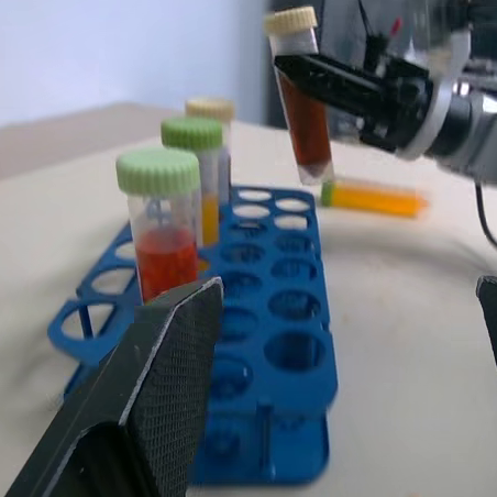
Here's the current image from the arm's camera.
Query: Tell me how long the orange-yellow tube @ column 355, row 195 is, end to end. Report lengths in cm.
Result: 11.0 cm
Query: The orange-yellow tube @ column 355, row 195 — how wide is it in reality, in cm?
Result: 2.9 cm
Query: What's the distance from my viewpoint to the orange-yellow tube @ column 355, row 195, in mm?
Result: 458 mm
